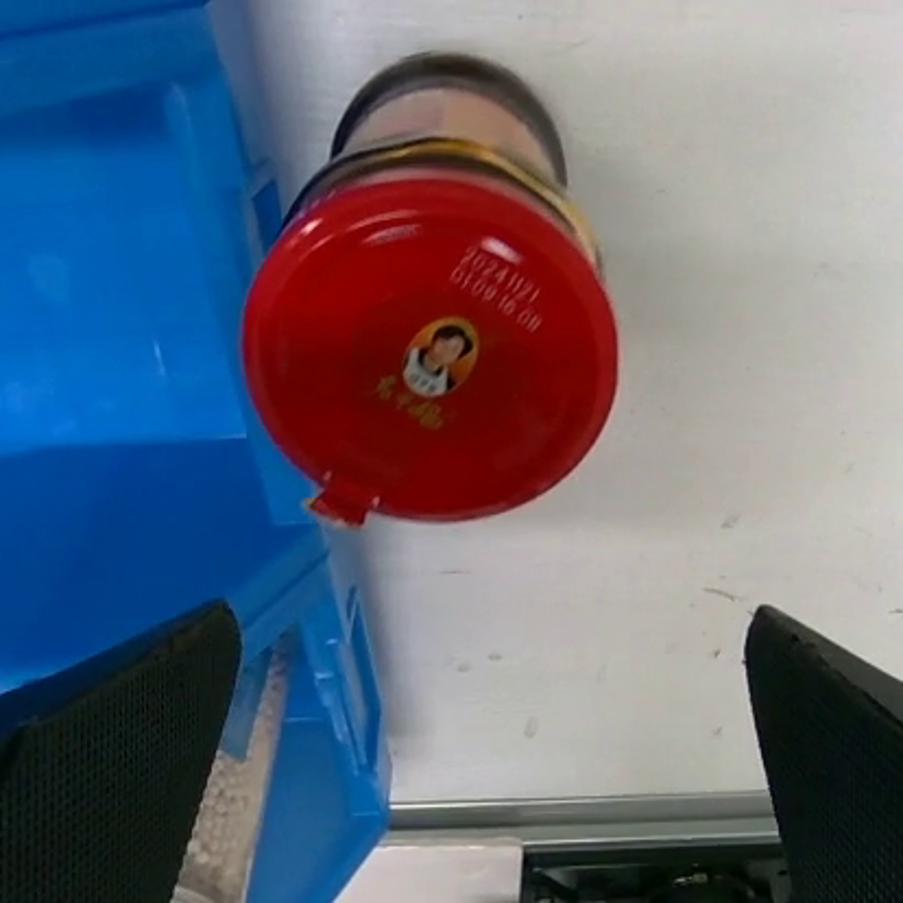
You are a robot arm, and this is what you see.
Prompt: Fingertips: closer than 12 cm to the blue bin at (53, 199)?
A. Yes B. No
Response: B

